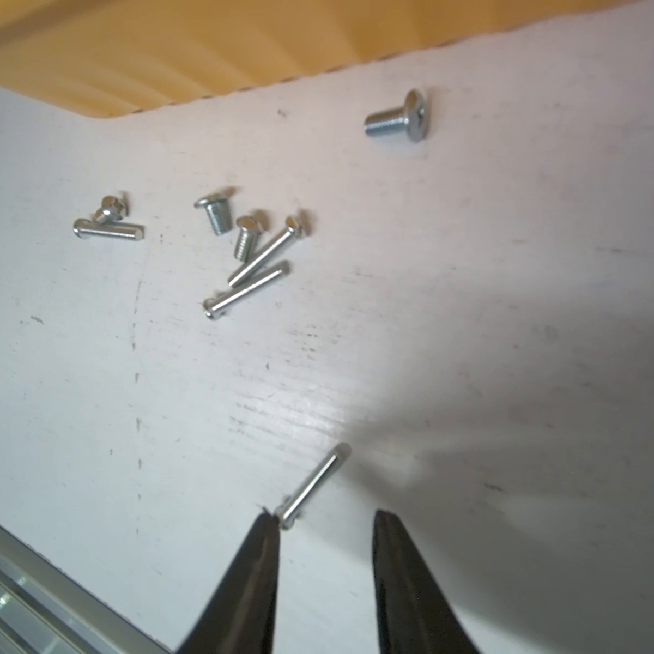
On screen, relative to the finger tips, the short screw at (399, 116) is higher.
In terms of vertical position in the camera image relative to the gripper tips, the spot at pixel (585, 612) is further down.
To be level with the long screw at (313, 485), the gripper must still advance 2.5 cm.
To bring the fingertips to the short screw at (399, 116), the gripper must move 2.1 cm right, 9.1 cm up and 5.0 cm forward.
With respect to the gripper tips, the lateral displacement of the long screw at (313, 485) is 0.2 cm left.
